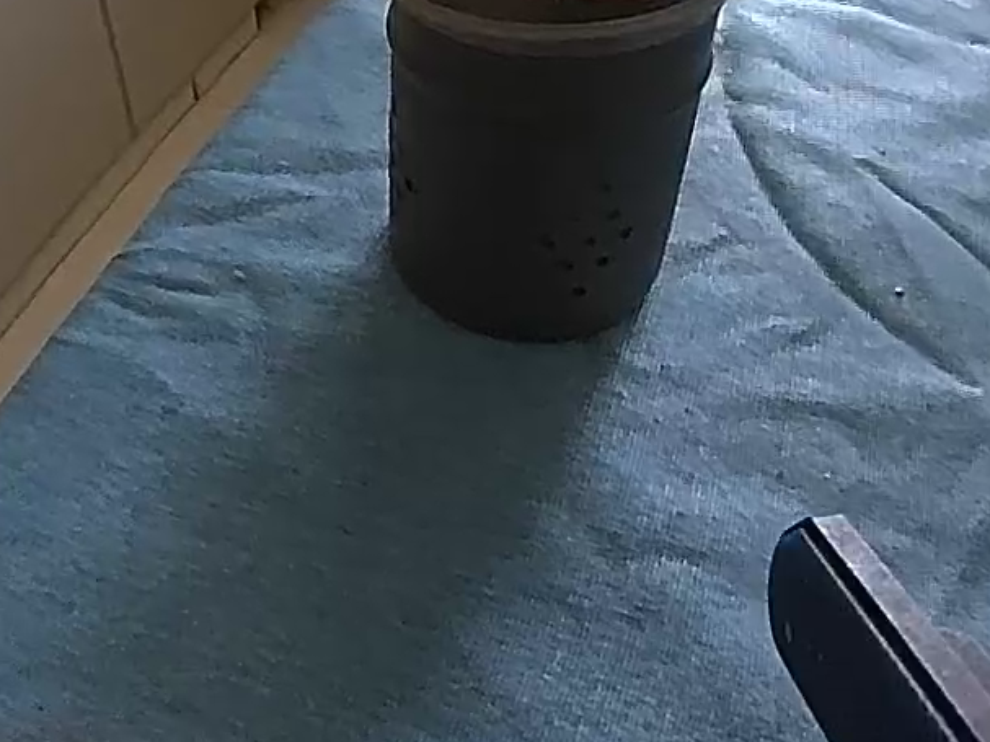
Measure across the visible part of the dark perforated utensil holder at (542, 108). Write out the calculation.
Actual size ≈ 7.0 cm
Edges: (390, 127), (695, 114)
Apparent size = √((695 − 390)² + (127 − 114)²) = 305 px
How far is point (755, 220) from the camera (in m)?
0.280
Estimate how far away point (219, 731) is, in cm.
17.9
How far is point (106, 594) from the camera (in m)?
0.203
